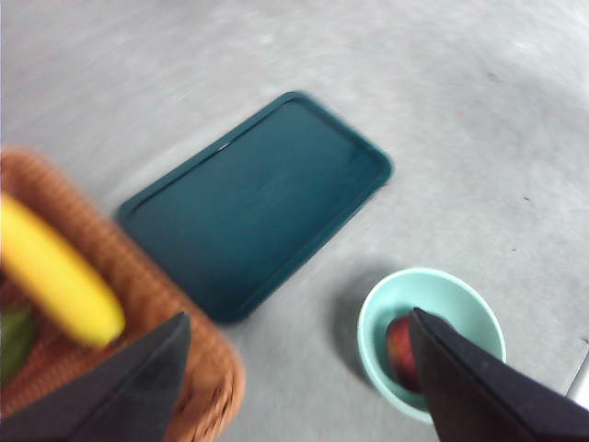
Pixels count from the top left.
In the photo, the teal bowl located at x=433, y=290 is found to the right of the gripper.
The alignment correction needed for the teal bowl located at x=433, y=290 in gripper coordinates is 12 cm right and 12 cm down.
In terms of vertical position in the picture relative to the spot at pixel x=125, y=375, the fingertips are further up.
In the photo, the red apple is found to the right of the gripper.
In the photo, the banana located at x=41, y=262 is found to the left of the gripper.
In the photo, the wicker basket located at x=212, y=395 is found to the left of the gripper.
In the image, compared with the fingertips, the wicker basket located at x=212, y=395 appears lower.
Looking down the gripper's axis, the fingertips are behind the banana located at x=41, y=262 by 18 cm.
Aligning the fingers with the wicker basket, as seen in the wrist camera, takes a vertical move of 15 cm down.
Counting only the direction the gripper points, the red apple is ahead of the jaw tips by 18 cm.
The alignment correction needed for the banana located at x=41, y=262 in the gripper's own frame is 20 cm left and 7 cm down.
